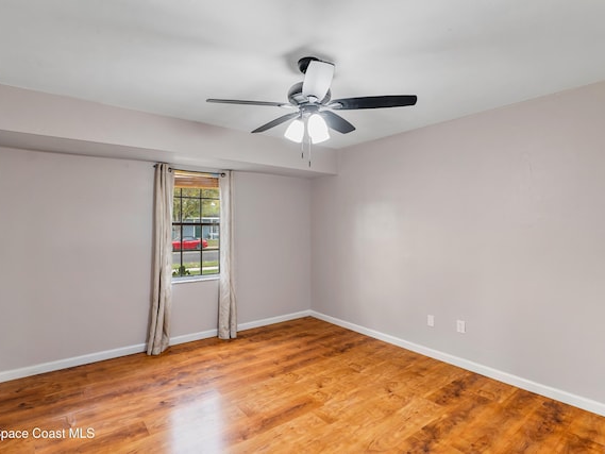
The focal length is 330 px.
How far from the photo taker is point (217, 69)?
2.30 m

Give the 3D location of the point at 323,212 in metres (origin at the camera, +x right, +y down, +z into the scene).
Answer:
(0.31, -0.22, 4.97)

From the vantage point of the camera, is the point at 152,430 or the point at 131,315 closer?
the point at 152,430

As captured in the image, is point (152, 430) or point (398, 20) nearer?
point (398, 20)

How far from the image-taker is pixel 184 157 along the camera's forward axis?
353cm

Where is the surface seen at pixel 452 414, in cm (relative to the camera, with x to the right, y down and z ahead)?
(112, 140, 254)

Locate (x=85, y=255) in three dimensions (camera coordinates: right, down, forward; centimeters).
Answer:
(-224, 30, 335)

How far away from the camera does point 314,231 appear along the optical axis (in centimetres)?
514

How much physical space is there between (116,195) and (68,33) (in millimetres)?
1964

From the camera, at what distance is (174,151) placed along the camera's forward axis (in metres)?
3.27

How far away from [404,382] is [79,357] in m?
3.20

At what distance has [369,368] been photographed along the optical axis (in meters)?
3.33

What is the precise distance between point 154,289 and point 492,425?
335 centimetres

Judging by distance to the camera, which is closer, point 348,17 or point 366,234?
point 348,17

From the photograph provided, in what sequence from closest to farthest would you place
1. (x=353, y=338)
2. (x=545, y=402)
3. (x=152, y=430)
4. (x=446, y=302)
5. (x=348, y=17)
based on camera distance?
(x=348, y=17) → (x=152, y=430) → (x=545, y=402) → (x=446, y=302) → (x=353, y=338)

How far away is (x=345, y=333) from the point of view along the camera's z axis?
440cm

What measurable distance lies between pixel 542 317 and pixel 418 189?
1645 millimetres

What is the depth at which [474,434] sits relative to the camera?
2.30 m

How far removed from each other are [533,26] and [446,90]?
87 cm

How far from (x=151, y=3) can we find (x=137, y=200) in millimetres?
2470

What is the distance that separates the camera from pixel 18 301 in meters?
3.01

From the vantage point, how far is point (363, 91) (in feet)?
8.91

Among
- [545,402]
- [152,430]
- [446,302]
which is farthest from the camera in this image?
[446,302]
